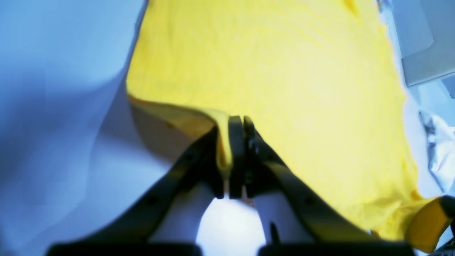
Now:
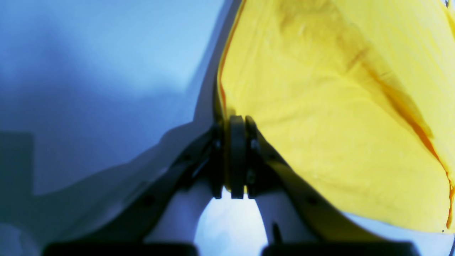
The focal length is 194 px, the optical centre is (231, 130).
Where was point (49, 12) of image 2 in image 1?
out of view
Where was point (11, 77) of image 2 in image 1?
out of view
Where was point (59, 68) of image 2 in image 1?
out of view
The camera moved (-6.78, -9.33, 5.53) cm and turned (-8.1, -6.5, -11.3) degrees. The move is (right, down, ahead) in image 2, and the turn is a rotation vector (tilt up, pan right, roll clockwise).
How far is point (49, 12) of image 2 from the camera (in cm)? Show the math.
Match in image 1: out of view, so can't triangulate
Estimated depth: about 10.1 cm
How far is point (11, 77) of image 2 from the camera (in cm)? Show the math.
Match in image 1: out of view, so can't triangulate
Estimated depth: about 9.4 cm
